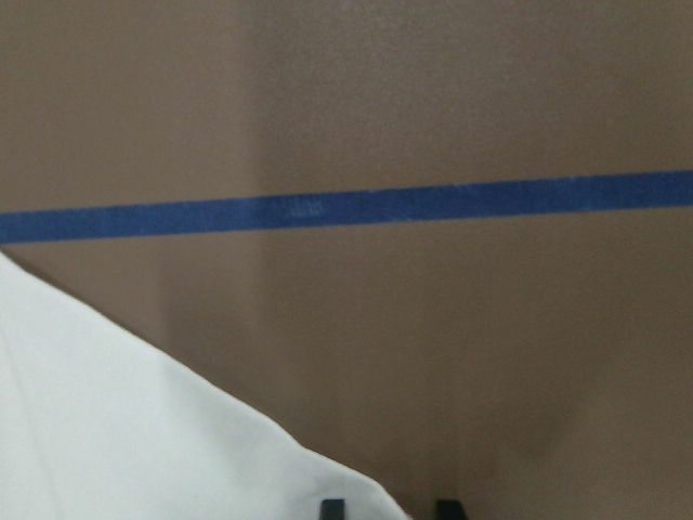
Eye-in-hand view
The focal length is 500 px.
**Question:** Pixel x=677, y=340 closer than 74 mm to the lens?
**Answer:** No

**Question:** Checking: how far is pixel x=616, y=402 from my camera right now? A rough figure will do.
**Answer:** About 147 mm

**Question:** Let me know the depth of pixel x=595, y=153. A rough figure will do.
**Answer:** About 143 mm

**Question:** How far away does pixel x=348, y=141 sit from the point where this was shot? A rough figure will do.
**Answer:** About 149 mm

